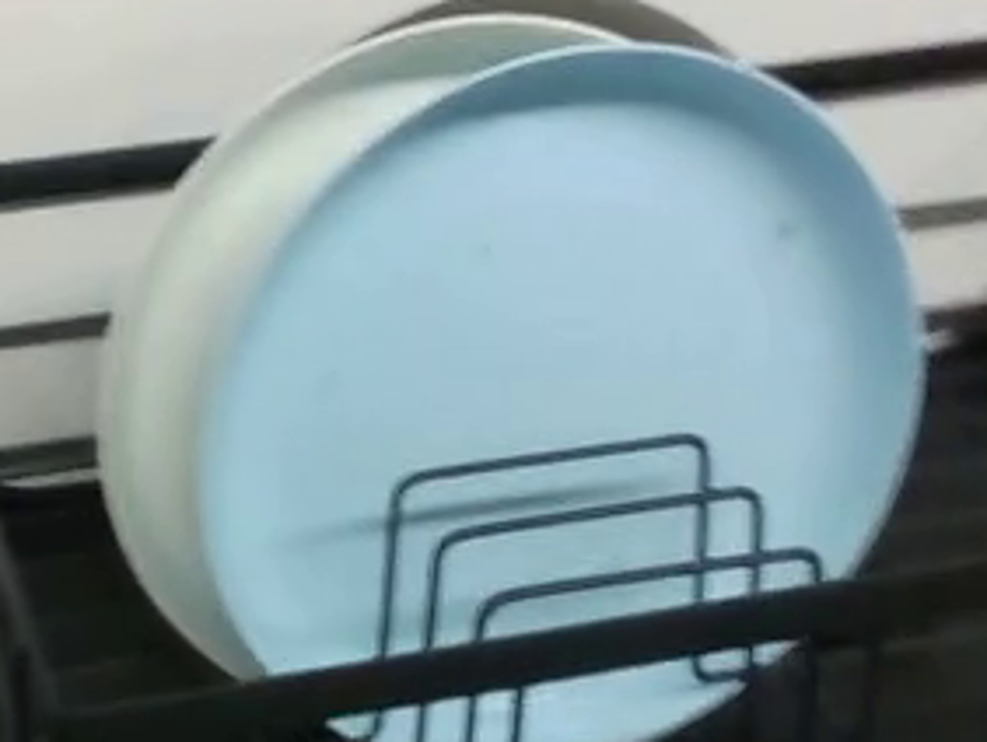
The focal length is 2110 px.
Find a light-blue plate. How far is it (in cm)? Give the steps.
Position in the image: (624, 246)
Edge pixels: (208, 399), (908, 278)
Size in the image = √((908 - 208)² + (399 - 278)²) = 710 px
Actual size ≈ 19.2 cm
Distance from the camera = focal length · actual size / size in the image = 2110 · 19.2 / 710 = 57.1 cm
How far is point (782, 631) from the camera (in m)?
0.44
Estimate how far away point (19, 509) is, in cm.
72.5
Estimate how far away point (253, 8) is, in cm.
64.5
